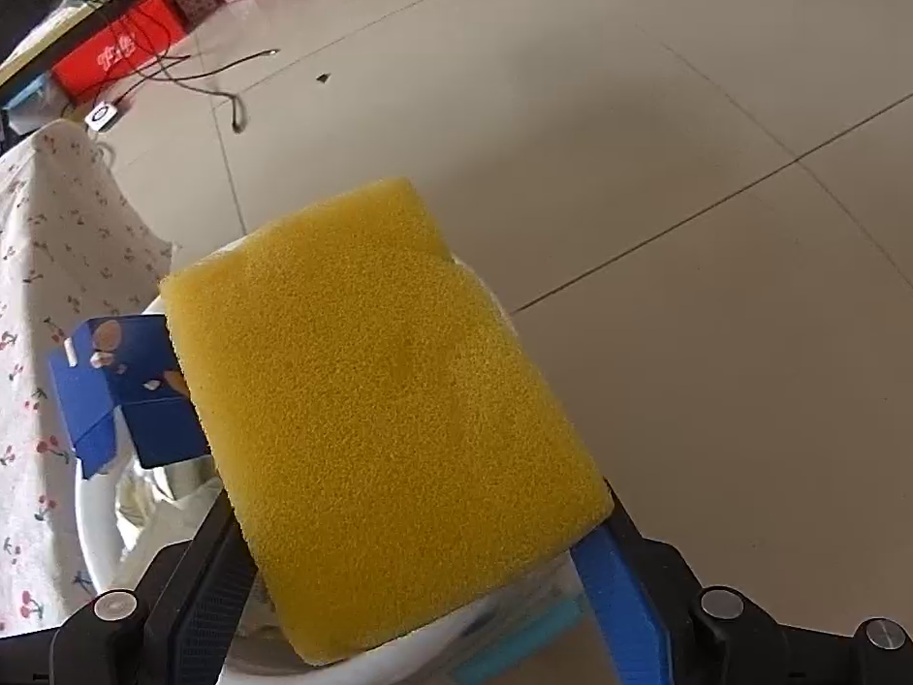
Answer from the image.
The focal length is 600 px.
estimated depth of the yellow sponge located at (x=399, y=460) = 9.8 centimetres
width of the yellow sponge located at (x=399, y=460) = 5.8 centimetres
